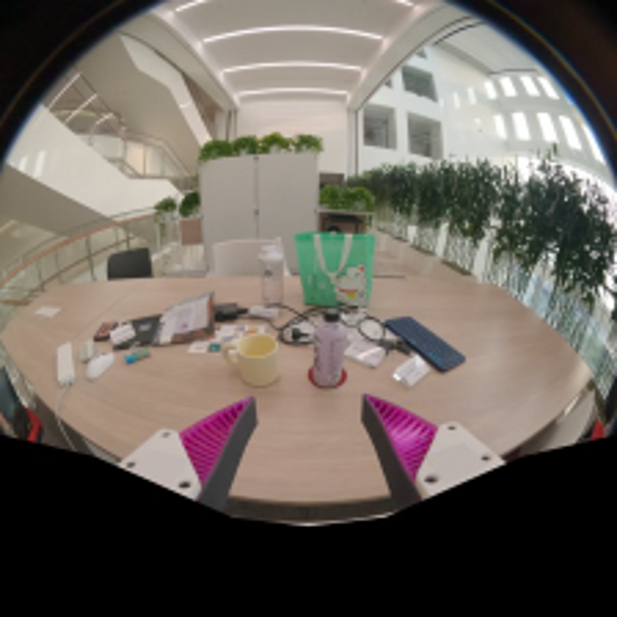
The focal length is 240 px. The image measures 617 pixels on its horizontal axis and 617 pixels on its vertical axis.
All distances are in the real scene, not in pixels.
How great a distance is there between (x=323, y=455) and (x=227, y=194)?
3.159m

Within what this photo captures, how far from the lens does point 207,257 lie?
10.117 feet

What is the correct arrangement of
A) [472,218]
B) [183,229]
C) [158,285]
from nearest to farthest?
1. [158,285]
2. [472,218]
3. [183,229]

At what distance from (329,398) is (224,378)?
24.4 centimetres

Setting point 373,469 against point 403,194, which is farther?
point 403,194

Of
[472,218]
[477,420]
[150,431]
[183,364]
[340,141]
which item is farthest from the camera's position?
[340,141]

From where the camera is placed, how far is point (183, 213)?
2944mm

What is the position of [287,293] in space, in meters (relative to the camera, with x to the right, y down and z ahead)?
(-0.091, -0.057, 0.989)

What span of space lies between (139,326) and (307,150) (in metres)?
3.019

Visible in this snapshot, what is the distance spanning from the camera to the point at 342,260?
0.796m

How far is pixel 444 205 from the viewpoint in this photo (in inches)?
110.97

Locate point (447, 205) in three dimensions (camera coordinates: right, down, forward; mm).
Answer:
(1935, -1434, 2754)

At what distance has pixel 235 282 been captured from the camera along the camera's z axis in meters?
1.111

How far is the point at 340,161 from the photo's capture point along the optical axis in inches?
233.95

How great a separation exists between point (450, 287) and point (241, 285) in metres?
1.077

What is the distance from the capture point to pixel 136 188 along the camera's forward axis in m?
3.532

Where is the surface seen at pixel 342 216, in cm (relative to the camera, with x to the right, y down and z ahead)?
(45.5, -125.9, 315.2)

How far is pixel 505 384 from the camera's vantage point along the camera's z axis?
46.4 centimetres

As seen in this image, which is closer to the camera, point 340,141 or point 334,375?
point 334,375

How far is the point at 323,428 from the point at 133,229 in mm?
5208

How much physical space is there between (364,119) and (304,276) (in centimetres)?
688.2

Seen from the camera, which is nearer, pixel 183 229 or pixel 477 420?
pixel 477 420

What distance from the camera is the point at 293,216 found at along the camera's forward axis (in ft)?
9.619
